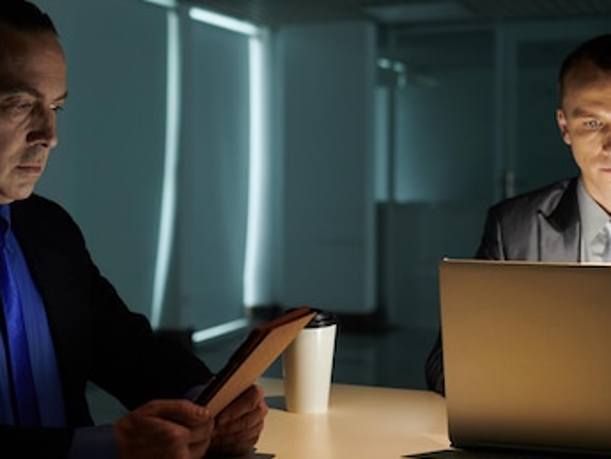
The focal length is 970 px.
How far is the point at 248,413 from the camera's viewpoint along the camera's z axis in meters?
1.57

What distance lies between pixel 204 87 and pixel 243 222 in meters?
1.27

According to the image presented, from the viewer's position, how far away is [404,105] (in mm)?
8359

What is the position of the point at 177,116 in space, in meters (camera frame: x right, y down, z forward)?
(-0.94, -0.83, 7.12)

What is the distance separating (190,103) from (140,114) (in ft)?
2.01

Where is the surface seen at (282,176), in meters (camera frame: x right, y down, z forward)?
(-0.20, -0.46, 8.47)

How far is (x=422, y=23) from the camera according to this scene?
815 centimetres

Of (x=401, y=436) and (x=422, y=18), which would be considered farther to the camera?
(x=422, y=18)

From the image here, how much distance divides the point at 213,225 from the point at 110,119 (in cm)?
173

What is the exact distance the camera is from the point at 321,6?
7240 millimetres

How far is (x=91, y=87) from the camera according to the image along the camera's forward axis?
6037mm

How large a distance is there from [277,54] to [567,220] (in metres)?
6.26

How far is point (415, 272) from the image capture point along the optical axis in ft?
27.6

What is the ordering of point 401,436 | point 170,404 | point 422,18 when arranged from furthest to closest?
point 422,18
point 401,436
point 170,404

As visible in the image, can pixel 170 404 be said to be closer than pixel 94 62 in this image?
Yes

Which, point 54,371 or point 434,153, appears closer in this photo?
point 54,371

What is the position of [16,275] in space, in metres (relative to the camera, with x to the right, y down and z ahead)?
(-0.53, 0.09, 1.79)

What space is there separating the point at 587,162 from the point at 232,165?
586cm

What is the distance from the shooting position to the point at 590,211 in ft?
7.96

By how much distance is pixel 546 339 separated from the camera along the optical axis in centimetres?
144

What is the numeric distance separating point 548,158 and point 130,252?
3555 millimetres

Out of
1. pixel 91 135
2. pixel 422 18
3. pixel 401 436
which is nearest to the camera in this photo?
pixel 401 436

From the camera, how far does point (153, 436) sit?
136 cm
